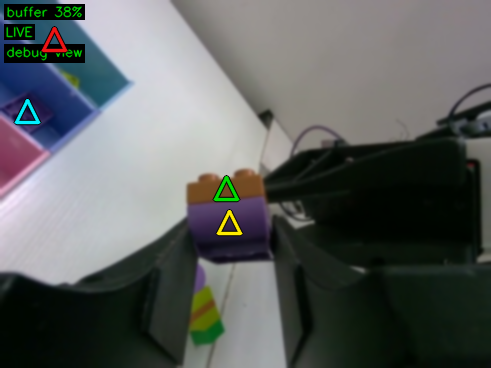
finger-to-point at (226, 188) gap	1.1 in
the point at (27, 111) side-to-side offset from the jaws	Left 8.7 in
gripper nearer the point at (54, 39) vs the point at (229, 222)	The point at (229, 222)
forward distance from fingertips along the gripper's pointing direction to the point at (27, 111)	7.0 in
